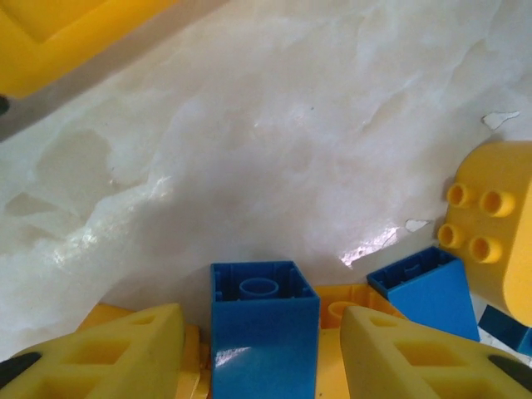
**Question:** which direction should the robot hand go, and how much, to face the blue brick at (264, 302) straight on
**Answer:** 0 mm to the right, 5 mm up

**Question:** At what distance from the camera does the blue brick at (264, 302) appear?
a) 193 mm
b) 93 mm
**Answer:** b

